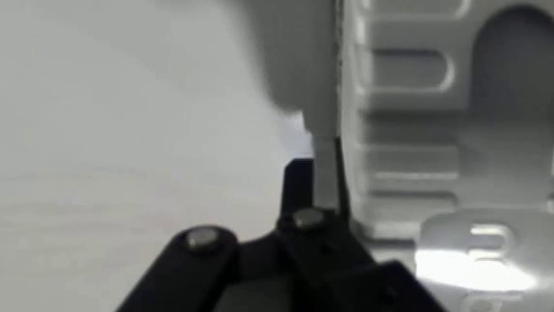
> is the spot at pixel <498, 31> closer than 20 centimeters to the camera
Yep
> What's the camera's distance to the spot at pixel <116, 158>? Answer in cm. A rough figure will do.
18 centimeters
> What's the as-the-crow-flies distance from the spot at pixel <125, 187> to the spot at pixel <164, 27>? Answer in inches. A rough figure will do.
2 inches
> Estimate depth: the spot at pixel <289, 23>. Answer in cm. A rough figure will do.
15 centimeters
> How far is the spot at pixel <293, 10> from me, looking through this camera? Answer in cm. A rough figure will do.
15 centimeters
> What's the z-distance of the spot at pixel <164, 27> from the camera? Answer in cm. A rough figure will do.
15 centimeters
